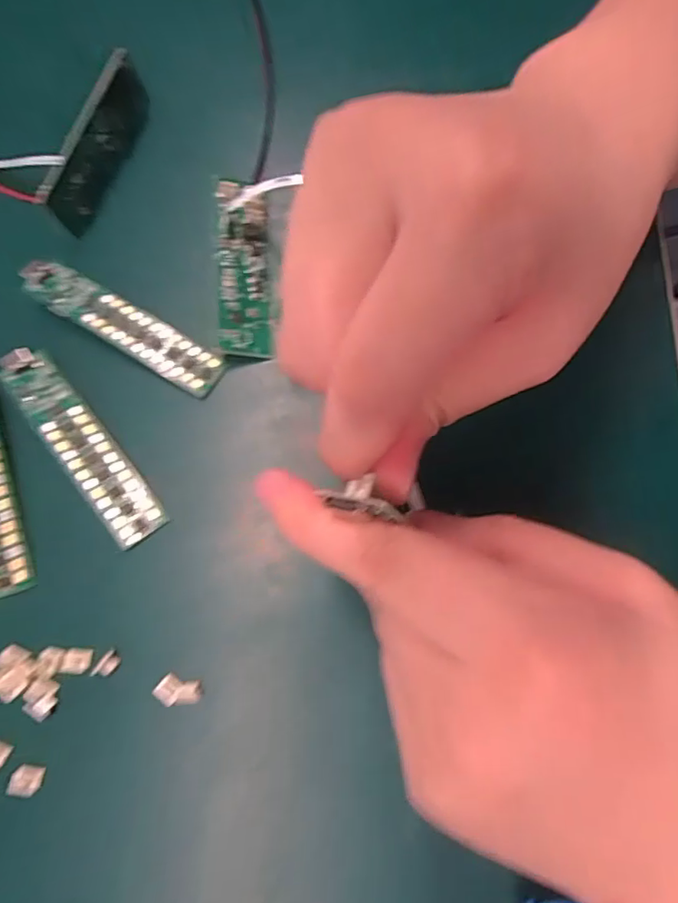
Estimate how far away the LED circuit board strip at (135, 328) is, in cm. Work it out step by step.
Edges: (23, 267), (216, 383)
Physical size ≈ 8.9 cm
Apparent size = √((216 - 23)² + (383 - 267)²) = 225 px
Focal length ≈ 560 px
Distance = focal length · physical size / apparent size = 560 · 8.9 / 225 = 22.2 cm
